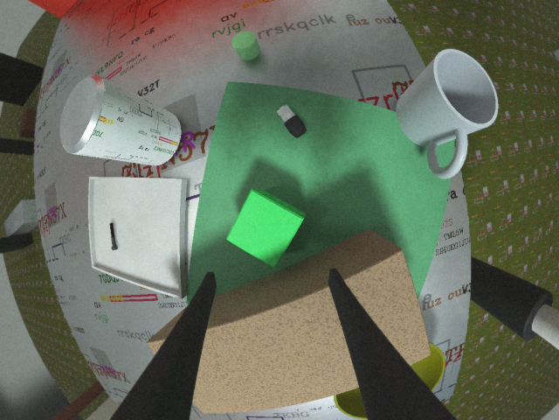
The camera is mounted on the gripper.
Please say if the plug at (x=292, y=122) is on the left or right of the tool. right
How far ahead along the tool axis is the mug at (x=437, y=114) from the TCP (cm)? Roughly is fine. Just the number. 4
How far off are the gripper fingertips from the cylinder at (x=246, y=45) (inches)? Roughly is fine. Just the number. 9
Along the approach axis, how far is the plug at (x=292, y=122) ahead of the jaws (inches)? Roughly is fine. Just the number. 4
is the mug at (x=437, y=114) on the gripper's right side yep
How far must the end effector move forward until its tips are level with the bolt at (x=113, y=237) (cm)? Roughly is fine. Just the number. 12
